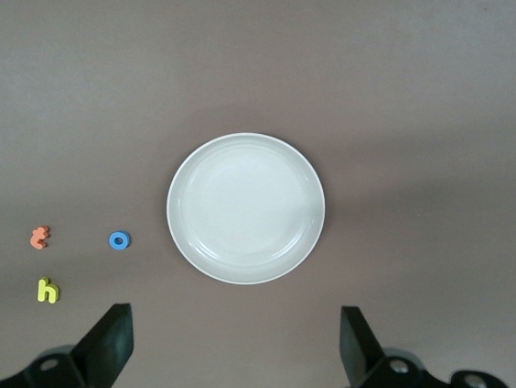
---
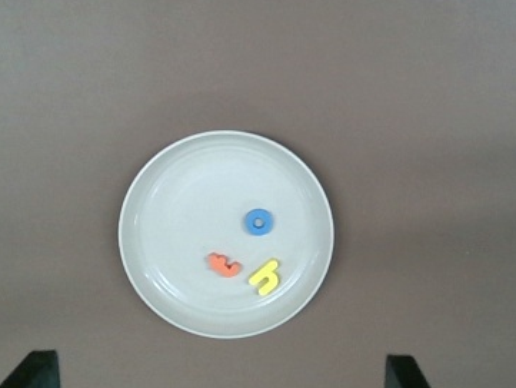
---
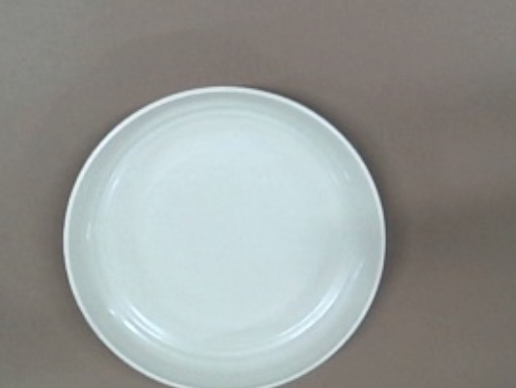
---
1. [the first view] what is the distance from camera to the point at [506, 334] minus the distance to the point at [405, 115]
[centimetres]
~8.0 centimeters
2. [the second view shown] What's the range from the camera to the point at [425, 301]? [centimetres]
~55.0 centimeters
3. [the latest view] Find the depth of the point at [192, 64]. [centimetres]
~45.9 centimeters
